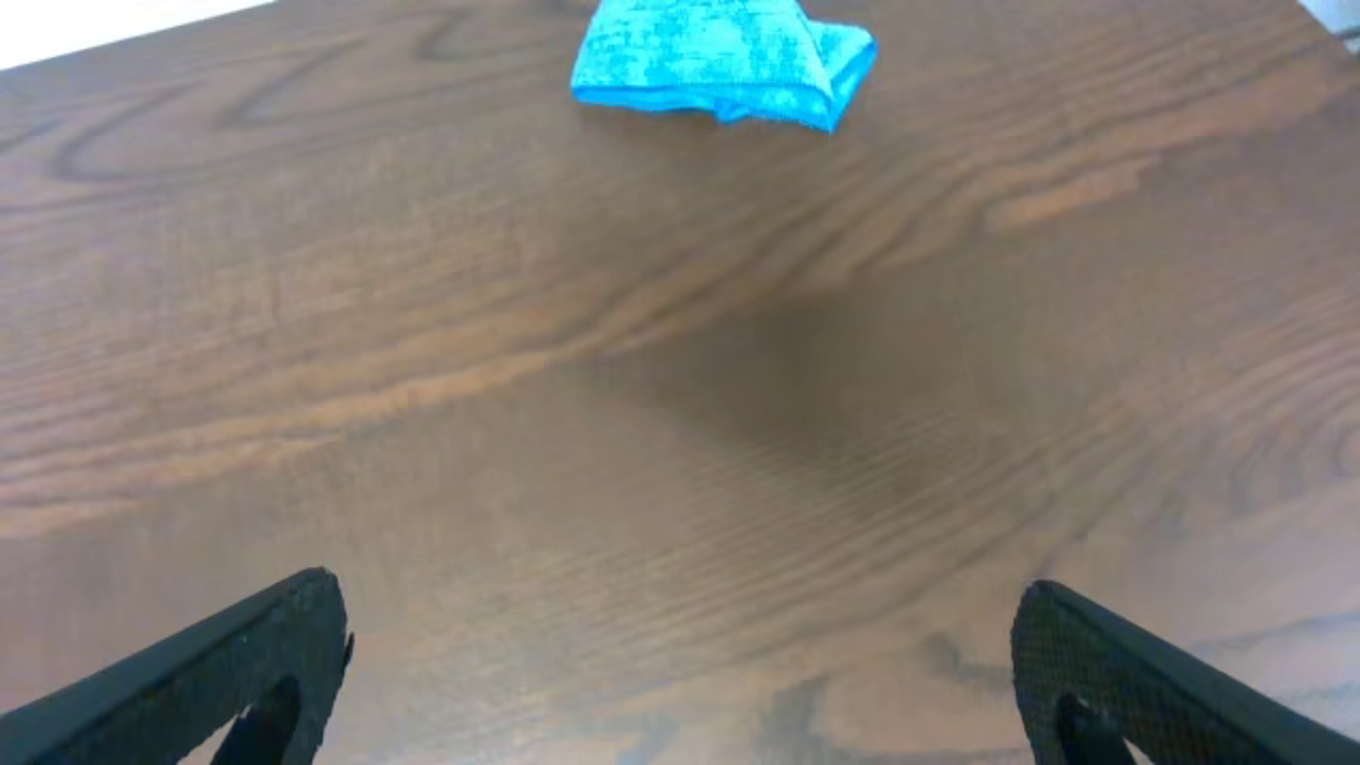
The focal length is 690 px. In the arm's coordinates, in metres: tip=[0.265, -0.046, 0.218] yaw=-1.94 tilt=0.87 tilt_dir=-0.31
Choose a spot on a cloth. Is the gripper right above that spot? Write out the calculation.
Cloth: at (738, 60)
Spot straight below the gripper: (708, 681)
Error right in the picture ≈ 0.022 m
Error up in the picture ≈ 0.320 m
Picture right, in the arm's axes = (cos(yaw), sin(yaw)) = (cos(-1.94), sin(-1.94)) = (-0.361, -0.933)
Picture up, in the arm's axes = (-sin(yaw), cos(yaw)) = (0.933, -0.361)
Move = error right × picture right + error up × picture up = 0.022 × (-0.361, -0.933) + 0.320 × (0.933, -0.361) = (0.291, -0.136) m
Target = tip + move = (0.265, -0.046) + (0.291, -0.136) = (0.556, -0.182) m
Length of the move = √(0.291² + (-0.136)²) = 0.321 m
Lined up (within 0.02 m)? 0.321 ≥ 0.02, so no
